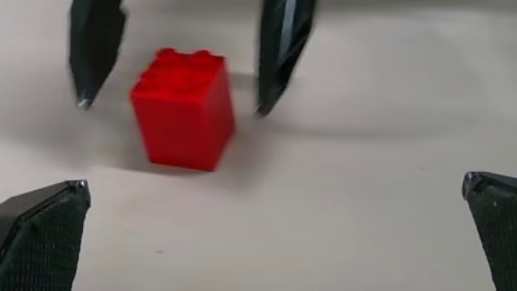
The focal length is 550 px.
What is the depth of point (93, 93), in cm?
23.6
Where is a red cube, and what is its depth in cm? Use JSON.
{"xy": [185, 107], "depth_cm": 20.9}
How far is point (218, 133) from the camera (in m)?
0.23
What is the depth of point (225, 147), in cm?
24.1
